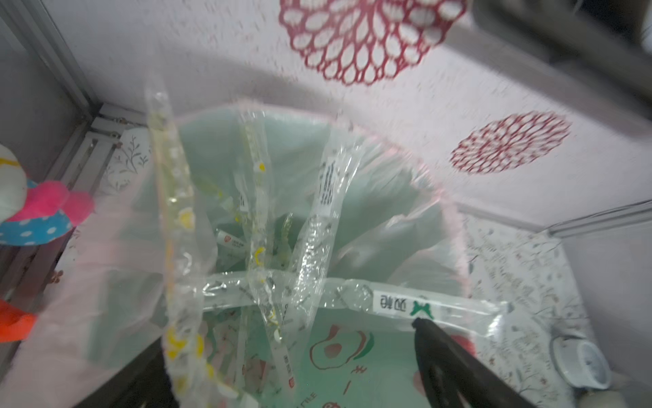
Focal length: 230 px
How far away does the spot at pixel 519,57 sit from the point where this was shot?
0.285 m
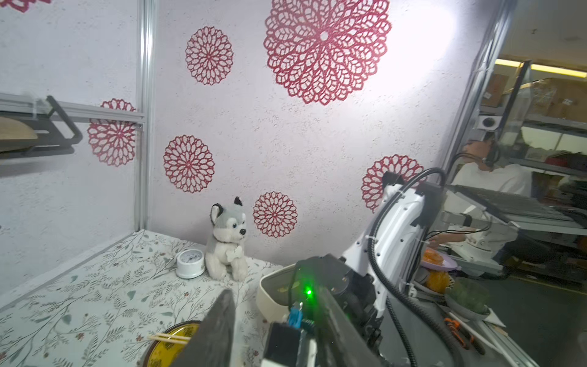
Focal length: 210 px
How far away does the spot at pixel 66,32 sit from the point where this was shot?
0.479 m
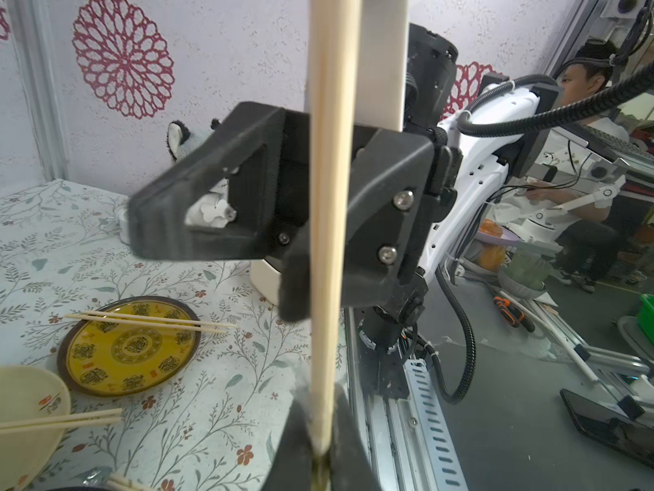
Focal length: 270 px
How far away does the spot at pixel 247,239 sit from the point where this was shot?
0.110 m
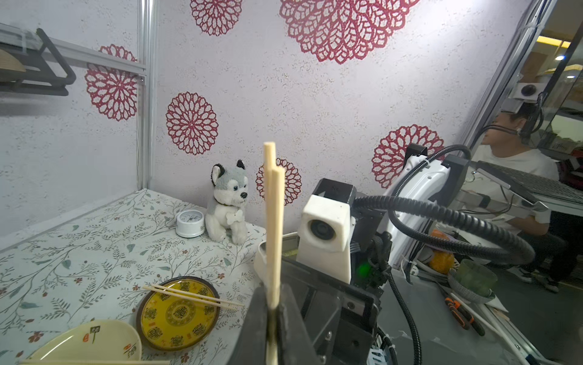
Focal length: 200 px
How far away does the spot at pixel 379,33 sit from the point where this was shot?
0.558 m
